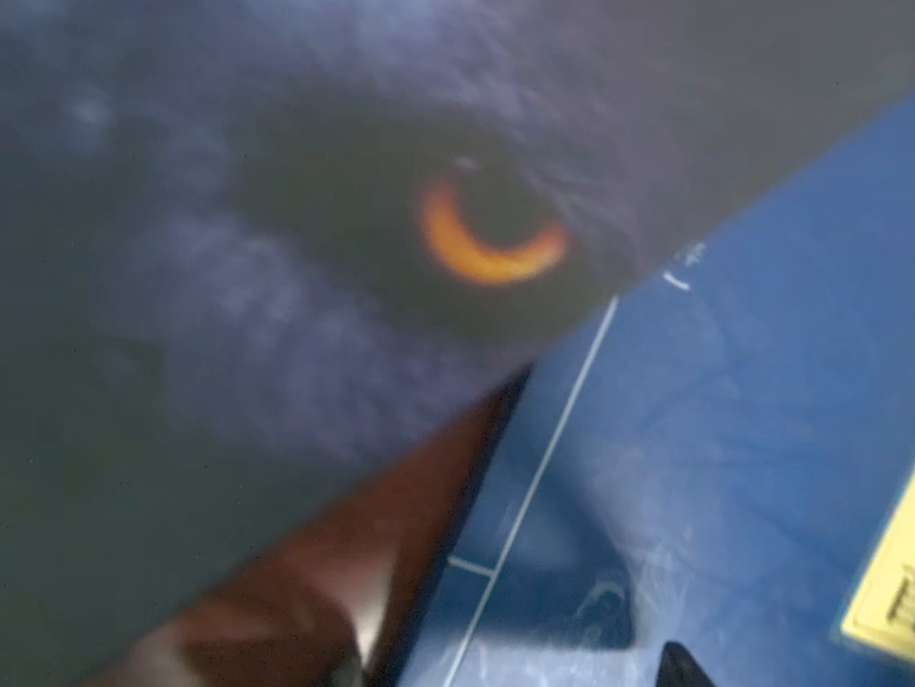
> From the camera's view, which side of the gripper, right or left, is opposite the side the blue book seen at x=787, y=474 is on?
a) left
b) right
a)
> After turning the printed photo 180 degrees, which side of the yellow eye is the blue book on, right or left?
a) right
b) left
b)
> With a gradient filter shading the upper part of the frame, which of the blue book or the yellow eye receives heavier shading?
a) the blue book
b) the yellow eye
b)
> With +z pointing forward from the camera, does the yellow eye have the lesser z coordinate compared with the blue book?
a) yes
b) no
a)
